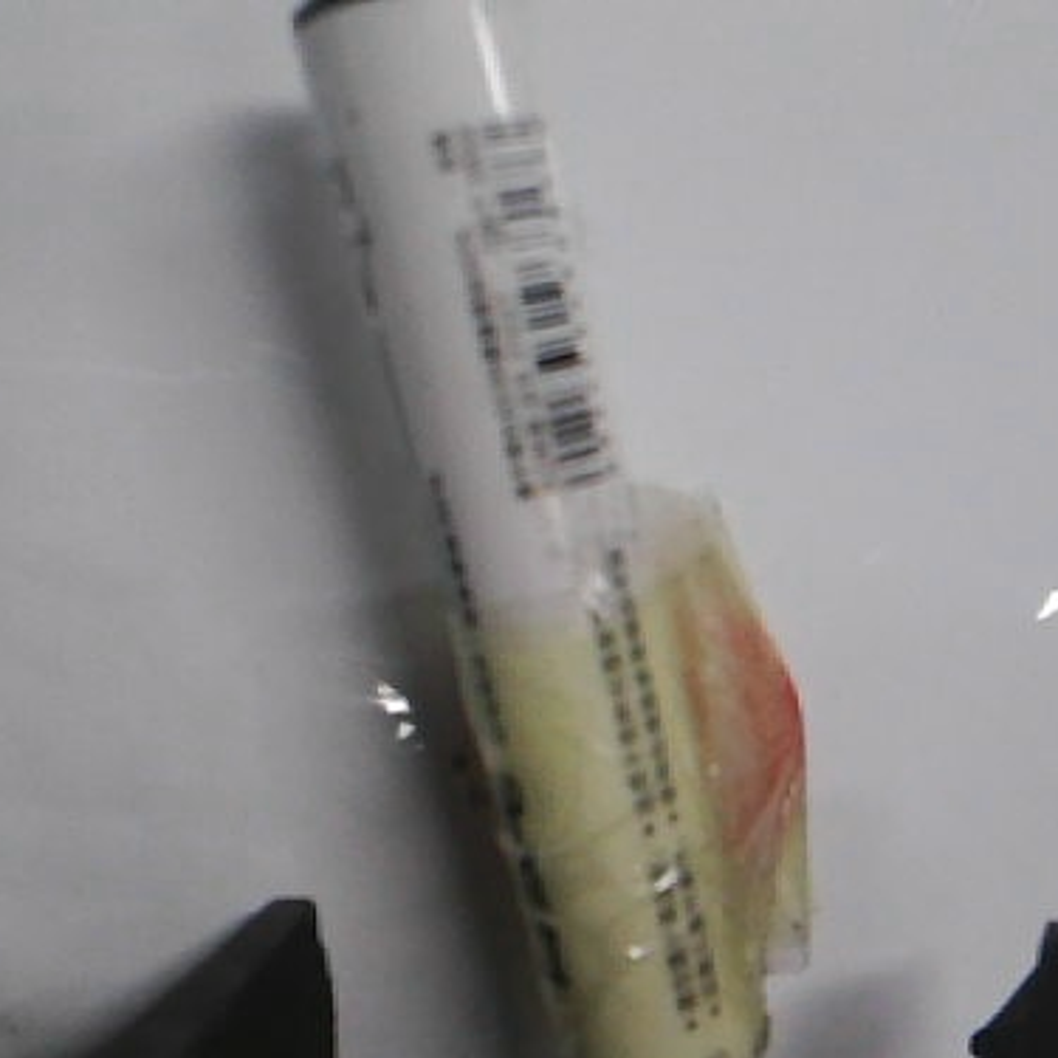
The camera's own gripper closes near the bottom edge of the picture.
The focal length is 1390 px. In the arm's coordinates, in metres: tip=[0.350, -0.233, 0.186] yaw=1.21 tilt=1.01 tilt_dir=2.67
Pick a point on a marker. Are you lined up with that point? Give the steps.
Marker: at (630, 698)
Spot straight below the gripper: (674, 1016)
Offset right in the image ~ -0.009 m
Offset up in the image ~ 0.013 m
Image right, in the arm's axes = (cos(yaw), sin(yaw)) = (cos(1.21), sin(1.21)) = (0.353, 0.936)
Image up, in the arm's axes = (-sin(yaw), cos(yaw)) = (-0.936, 0.353)
Move = offset right * image right + offset up * image up = -0.009 * (0.353, 0.936) + 0.013 * (-0.936, 0.353) = (-0.015, -0.004) m
New position = tip + move = (0.350, -0.233) + (-0.015, -0.004) = (0.335, -0.237) m
Length of the move = sqrt((-0.015)**2 + (-0.004)**2) = 0.016 m
Lined up (within 0.02 m)? 0.016 < 0.02, so yes
